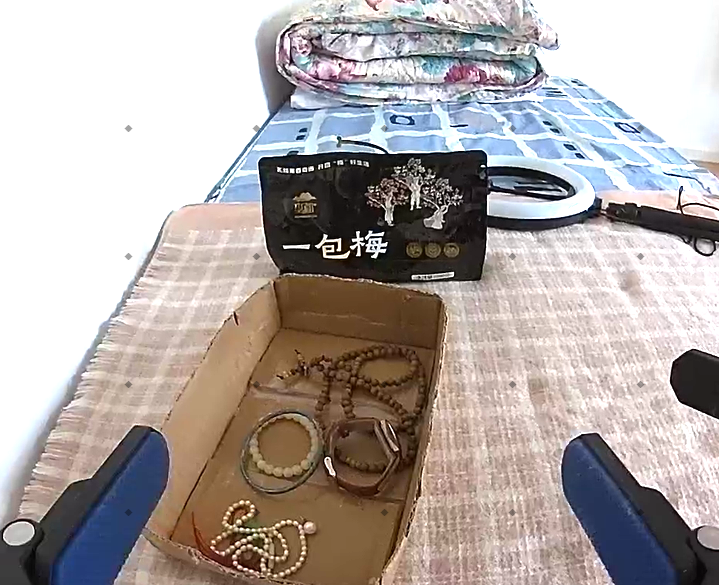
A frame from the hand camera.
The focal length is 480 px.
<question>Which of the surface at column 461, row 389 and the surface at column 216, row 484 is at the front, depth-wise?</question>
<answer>surface at column 216, row 484</answer>
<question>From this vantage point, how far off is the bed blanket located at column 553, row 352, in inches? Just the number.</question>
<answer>16.4</answer>
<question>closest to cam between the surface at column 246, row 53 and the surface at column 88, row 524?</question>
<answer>surface at column 88, row 524</answer>
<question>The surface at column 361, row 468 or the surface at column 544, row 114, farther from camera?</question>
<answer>surface at column 544, row 114</answer>
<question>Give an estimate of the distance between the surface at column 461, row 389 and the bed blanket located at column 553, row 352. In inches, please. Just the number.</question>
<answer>3.9</answer>
